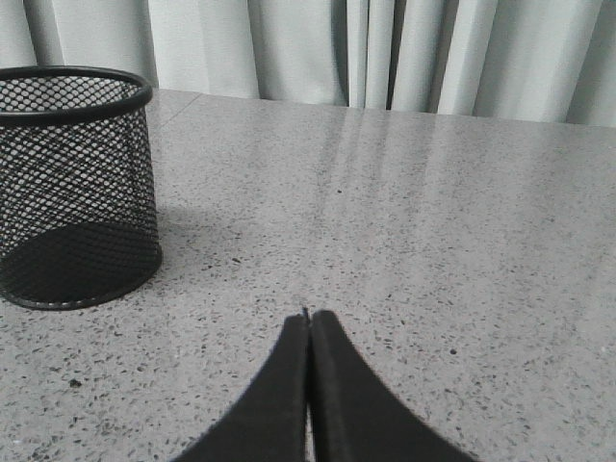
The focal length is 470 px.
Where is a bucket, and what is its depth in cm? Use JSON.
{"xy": [76, 184], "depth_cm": 19.9}
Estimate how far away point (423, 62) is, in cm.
58.0
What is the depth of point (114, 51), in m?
0.59
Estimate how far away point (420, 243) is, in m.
0.30
